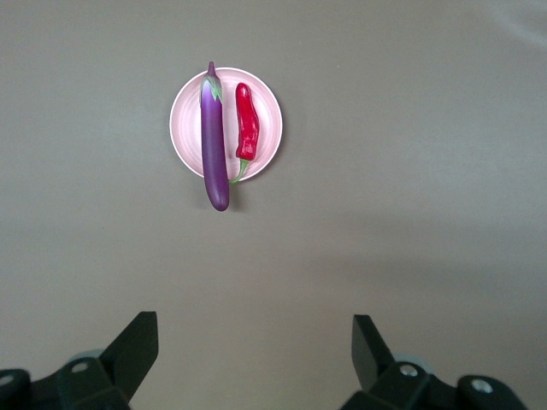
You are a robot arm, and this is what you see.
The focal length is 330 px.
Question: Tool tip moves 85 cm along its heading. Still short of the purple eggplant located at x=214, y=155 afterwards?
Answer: no

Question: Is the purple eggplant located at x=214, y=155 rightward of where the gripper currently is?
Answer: no

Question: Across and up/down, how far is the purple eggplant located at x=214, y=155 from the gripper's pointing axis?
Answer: 9.3 cm left, then 11.5 cm up

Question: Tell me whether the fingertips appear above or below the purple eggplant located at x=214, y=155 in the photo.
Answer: below

